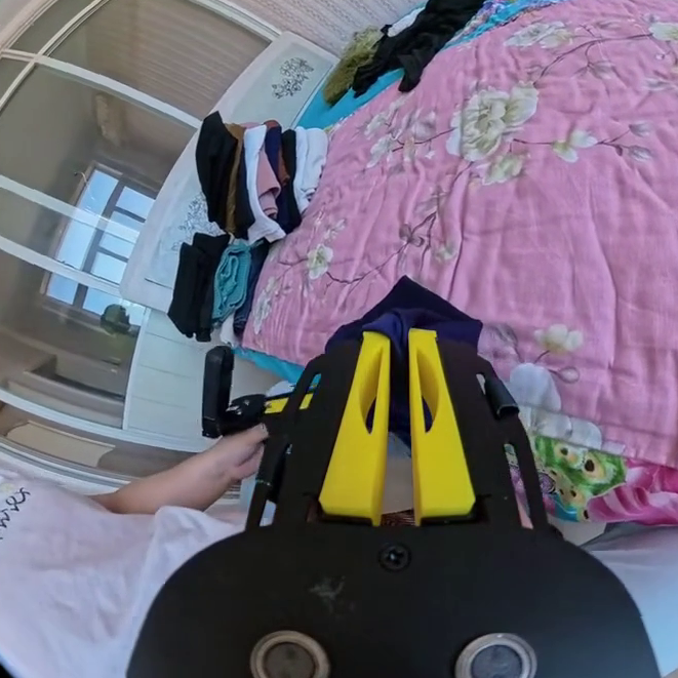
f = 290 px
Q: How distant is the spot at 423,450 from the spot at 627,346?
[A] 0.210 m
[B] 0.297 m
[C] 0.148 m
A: [A]
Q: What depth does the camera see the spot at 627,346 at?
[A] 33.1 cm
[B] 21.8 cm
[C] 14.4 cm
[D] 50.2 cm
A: [C]
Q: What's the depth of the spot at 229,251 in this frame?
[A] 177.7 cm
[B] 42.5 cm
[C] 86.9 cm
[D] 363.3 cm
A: [C]
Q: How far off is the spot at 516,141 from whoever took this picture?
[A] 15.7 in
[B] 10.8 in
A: [B]
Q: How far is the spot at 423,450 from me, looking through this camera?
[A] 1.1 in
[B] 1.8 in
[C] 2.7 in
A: [C]
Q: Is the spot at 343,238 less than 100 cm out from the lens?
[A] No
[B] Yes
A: [B]
